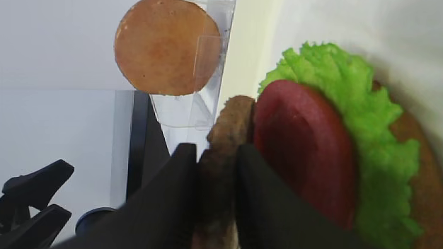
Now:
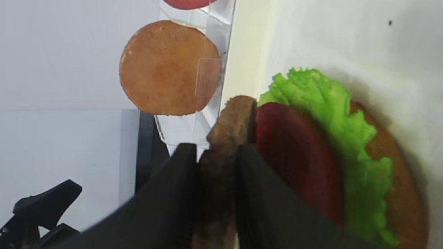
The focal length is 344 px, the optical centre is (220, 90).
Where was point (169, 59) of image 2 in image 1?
[167, 36]
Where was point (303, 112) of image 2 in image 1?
[316, 91]
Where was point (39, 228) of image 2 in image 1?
[30, 208]
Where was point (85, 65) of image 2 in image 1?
[78, 43]
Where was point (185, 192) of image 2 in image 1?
on the gripper
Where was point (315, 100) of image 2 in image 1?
[330, 77]
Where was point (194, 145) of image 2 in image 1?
on the gripper
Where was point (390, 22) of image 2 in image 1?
out of view
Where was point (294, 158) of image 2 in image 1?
[304, 139]
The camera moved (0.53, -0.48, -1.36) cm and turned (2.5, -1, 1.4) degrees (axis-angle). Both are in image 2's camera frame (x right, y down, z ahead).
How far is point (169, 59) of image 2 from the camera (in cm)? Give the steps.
In image 1: (167, 36)
Lens distortion: small
Corrected for the turn = (167, 36) rotated by (-2.5, 1, -1.4) degrees = (172, 53)
Disparity in y = 53 - 59 = -6 px, too small to triangulate
Depth: about 32.4 cm
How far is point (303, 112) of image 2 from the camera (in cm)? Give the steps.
In image 1: (316, 91)
Lens distortion: small
Corrected for the turn = (316, 91) rotated by (-2.5, 1, -1.4) degrees = (323, 104)
Disparity in x = 323 - 303 = 20 px
Pixels from centre = 323 - 220 = 103 px
Depth = (focal length * move right - pixels from centre * move ahead) / disparity = (344 * 0.53 - 103 * (-1.36)) / 20 = (182.32 - (-140.08)) / 20 = 322.4 / 20 = 16.1 cm
